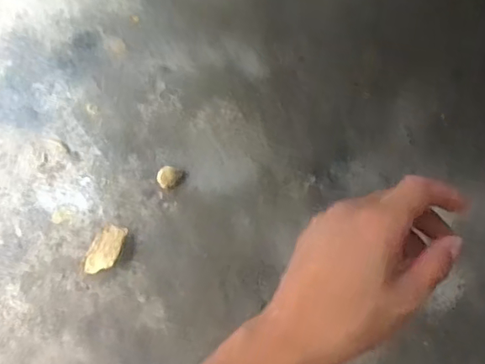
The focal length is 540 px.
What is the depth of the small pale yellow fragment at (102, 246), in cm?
67.9
